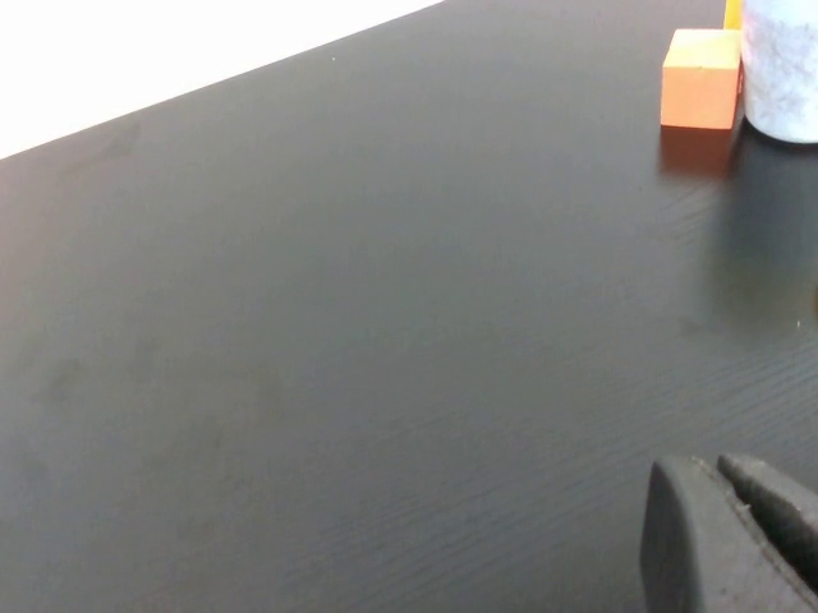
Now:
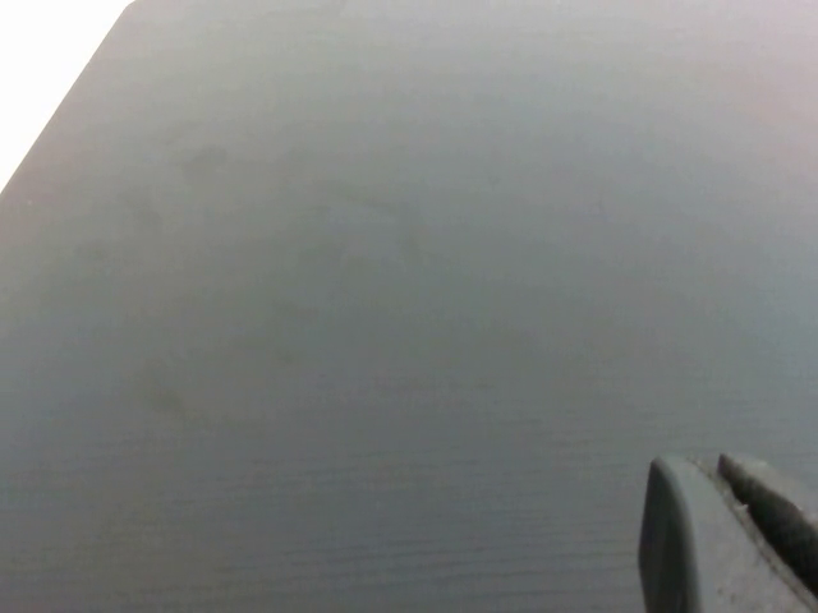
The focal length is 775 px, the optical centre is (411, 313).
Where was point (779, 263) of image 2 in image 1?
[583, 340]
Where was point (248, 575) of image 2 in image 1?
out of view
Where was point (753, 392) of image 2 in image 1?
[590, 493]
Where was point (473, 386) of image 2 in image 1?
[371, 574]
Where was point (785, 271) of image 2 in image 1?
[589, 346]
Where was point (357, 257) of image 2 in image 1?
[235, 464]
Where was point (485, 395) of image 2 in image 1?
[383, 581]
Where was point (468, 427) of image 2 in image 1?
out of view
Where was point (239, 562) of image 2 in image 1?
out of view
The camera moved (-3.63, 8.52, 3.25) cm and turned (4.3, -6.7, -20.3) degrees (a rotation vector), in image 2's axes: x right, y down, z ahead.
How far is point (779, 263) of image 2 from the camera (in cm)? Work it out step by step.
In image 1: (583, 340)
Lens distortion: small
With the camera's turn undone = (583, 340) rotated by (-4.3, 6.7, 20.3) degrees = (649, 476)
Disparity in y = 476 - 263 = 213 px
Pixels from centre = 476 - 313 = 163 px
Depth = (focal length * move down - pixels from centre * move ahead) / disparity = (775 * 8.52 - 163 * 3.25) / 213 = (6603 - 529.75) / 213 = 6073.25 / 213 = 28.5 cm
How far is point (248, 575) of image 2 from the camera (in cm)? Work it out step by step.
In image 1: out of view, so can't triangulate
Depth ~ 19.3 cm
